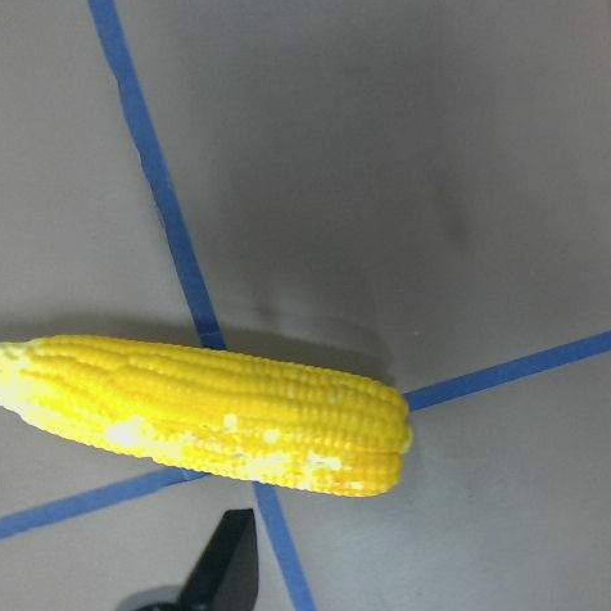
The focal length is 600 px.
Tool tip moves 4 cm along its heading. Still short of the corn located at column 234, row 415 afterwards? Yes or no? yes
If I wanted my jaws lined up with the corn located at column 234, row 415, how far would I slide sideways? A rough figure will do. left by 7 cm
